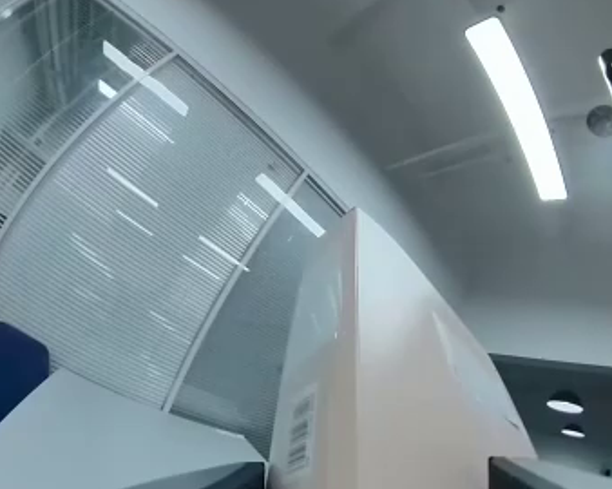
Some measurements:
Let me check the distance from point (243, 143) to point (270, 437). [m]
1.768 metres.

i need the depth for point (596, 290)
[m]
1.482 metres.

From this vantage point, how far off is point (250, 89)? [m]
1.731 metres.

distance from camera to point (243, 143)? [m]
1.700 metres.

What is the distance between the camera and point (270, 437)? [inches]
55.6 inches.

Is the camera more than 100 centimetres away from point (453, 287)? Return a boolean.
True

